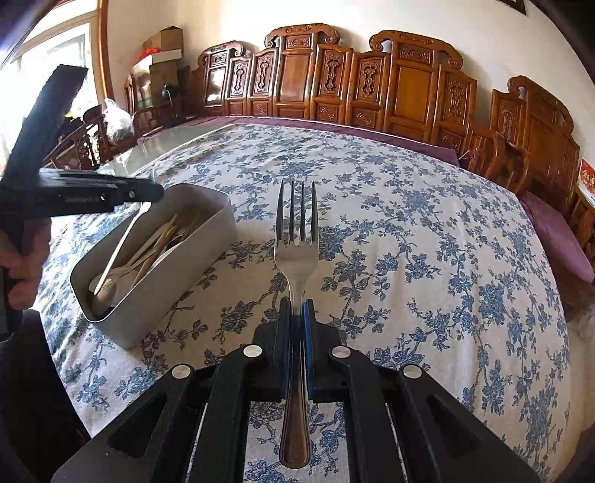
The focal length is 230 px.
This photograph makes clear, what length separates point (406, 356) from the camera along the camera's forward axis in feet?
0.556

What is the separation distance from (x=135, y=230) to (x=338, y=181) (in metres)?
0.331

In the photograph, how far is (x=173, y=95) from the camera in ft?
4.404

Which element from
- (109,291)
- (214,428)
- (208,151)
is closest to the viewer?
(214,428)

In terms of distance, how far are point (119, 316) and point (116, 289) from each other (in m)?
0.068

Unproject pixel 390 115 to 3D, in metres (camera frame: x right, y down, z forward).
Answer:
(0.503, -0.721, 0.991)

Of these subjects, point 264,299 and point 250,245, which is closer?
point 264,299

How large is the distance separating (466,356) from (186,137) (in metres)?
0.915

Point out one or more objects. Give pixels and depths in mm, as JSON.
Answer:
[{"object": "carved wooden chairs", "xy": [409, 85], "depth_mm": 855}, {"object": "flowered cloth", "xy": [428, 241], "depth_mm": 273}, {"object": "metal fork", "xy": [296, 256], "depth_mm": 141}]

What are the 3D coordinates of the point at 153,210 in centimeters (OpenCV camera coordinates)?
(-19.7, -5.6, 26.9)

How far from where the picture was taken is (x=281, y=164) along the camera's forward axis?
1.447ft

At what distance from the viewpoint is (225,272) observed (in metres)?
0.243

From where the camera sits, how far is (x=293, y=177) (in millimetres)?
393

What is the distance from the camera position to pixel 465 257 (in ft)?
0.820

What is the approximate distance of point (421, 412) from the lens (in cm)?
4.5

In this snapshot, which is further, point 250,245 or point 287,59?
point 287,59

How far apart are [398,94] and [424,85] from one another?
0.162 m

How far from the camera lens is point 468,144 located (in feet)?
2.615
